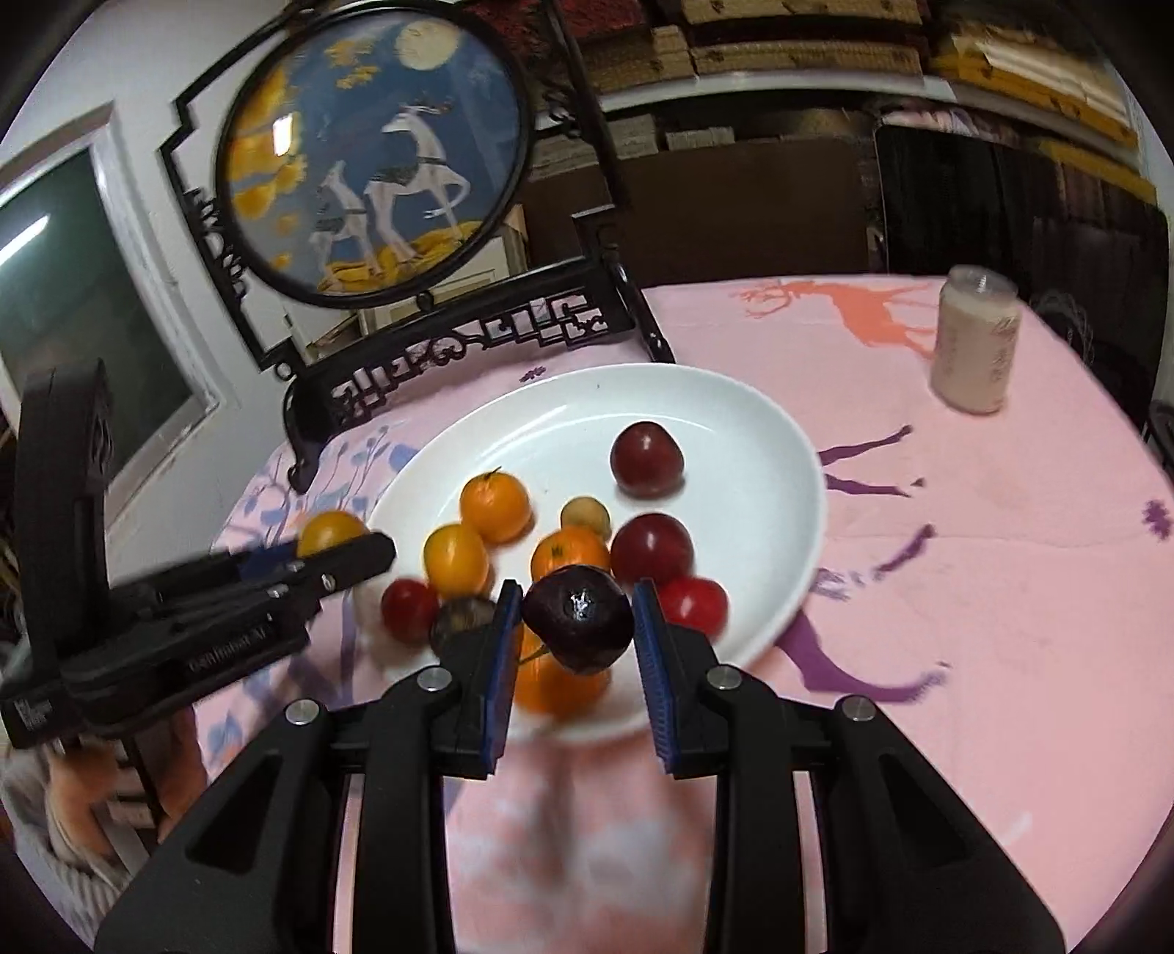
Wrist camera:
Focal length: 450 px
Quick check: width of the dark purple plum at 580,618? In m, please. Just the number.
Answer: 0.026
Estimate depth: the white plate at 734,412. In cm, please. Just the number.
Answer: 25.8
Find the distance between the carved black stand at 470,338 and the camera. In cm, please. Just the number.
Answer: 40.8
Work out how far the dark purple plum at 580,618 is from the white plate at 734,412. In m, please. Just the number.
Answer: 0.188
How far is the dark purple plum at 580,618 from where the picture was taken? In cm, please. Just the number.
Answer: 11.4
